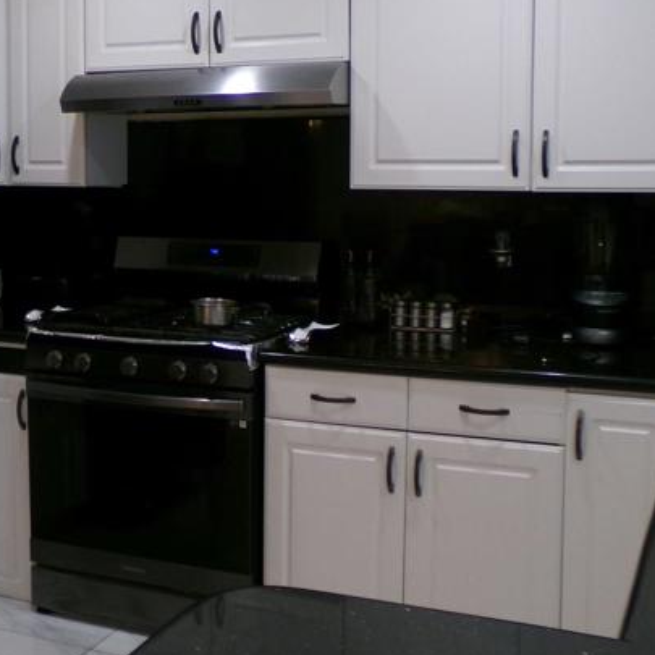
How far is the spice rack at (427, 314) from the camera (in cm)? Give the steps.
Edges: (387, 312), (459, 317)
Real size ≈ 23.0 cm
Apparent size = √((459 - 387)² + (317 - 312)²) = 72 px
Focal length ≈ 1150 px
Distance from the camera = focal length × real size / apparent size = 1150 × 23.0 / 72 = 367.4 cm
